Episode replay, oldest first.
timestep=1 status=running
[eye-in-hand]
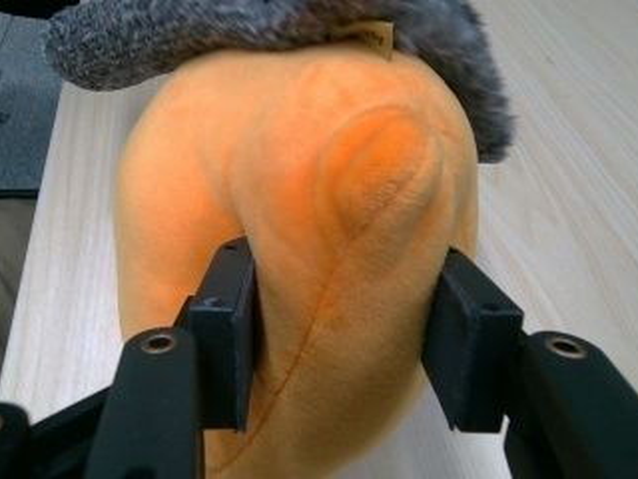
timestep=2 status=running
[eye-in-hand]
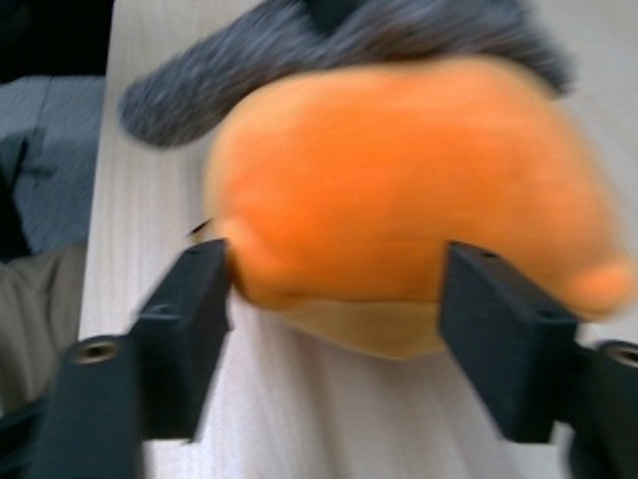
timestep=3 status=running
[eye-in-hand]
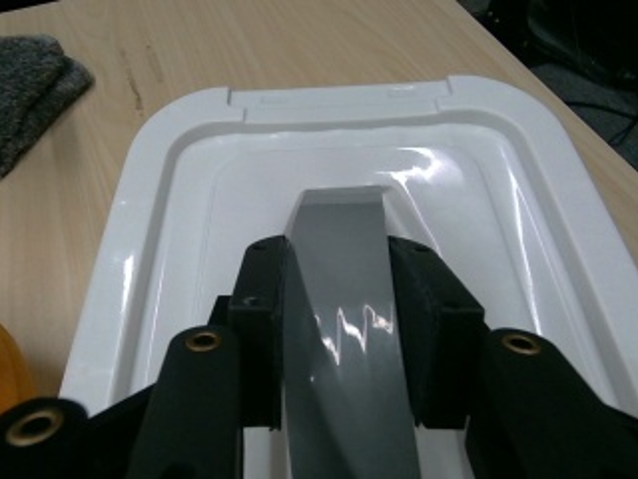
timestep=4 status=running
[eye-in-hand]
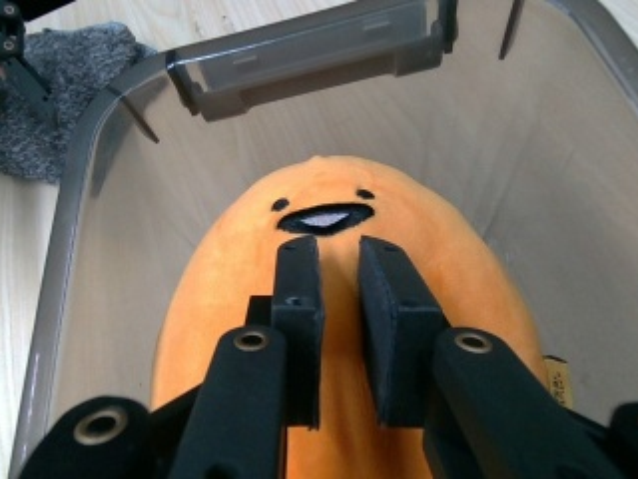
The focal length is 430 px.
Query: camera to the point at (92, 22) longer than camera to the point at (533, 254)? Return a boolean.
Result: true
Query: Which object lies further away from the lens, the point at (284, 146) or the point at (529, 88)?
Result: the point at (284, 146)
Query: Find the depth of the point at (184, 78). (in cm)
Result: 15.1 cm
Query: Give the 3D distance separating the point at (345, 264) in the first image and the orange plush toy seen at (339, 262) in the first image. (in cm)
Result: 0.1 cm
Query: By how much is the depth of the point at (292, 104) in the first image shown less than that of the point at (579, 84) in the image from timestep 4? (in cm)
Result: 4.5 cm
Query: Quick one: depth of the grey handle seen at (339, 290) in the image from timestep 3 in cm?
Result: 8.9 cm
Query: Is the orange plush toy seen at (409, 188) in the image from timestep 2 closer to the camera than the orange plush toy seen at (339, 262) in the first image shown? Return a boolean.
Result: false
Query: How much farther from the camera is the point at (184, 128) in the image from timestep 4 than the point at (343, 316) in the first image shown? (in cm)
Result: 8.4 cm
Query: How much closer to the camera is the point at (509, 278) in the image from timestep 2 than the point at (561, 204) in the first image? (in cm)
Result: 16.5 cm
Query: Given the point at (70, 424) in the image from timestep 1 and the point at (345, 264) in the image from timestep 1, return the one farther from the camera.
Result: the point at (345, 264) in the image from timestep 1
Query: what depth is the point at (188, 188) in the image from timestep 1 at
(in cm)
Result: 9.3 cm
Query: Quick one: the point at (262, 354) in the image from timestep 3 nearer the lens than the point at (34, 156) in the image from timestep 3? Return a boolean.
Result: true
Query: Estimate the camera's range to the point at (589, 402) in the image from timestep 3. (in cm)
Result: 5.8 cm
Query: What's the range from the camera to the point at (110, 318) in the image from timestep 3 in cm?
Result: 11.5 cm
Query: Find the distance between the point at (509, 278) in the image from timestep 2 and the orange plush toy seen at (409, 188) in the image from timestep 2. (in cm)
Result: 3.7 cm
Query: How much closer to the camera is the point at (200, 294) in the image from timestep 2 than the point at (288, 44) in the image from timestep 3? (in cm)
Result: 33.6 cm
